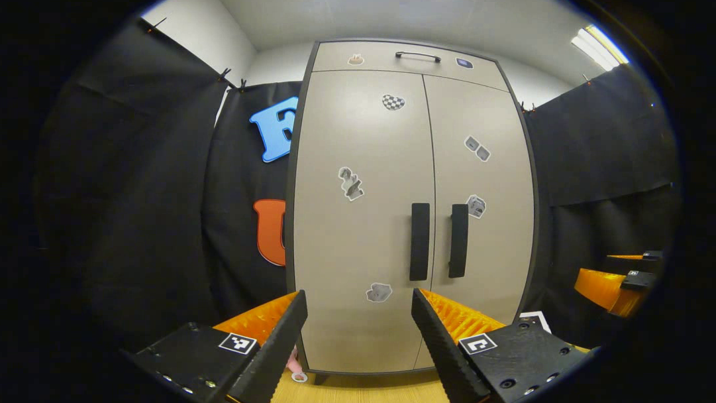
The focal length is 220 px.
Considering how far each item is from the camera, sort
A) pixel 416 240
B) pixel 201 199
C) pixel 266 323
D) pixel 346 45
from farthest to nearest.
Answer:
pixel 201 199 > pixel 346 45 > pixel 416 240 > pixel 266 323

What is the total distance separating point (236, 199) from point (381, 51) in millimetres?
768

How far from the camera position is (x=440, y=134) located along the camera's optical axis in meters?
0.351

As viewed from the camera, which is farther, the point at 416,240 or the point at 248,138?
the point at 248,138

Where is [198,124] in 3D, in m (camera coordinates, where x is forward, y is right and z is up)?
(0.620, -0.648, 0.351)

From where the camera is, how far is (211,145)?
73.6 cm

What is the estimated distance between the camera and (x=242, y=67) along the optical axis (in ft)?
2.690

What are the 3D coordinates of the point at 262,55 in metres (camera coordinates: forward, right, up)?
(0.936, -0.620, 1.052)

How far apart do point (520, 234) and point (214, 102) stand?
3.916ft

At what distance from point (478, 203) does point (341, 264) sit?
0.270 m

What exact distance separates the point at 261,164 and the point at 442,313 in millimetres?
865

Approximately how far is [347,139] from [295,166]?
0.103 metres

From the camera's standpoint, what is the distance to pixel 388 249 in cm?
33.5

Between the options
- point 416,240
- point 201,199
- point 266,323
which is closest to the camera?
point 266,323

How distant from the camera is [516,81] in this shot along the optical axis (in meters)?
0.891

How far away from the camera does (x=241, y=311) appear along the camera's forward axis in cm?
70.7

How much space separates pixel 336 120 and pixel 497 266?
440mm

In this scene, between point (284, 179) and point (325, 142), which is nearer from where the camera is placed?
point (325, 142)

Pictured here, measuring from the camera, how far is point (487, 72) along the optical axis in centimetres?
37.6

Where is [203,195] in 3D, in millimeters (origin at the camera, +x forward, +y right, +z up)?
(697, -633, 26)

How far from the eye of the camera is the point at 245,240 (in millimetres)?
739

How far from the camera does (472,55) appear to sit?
38.7 cm
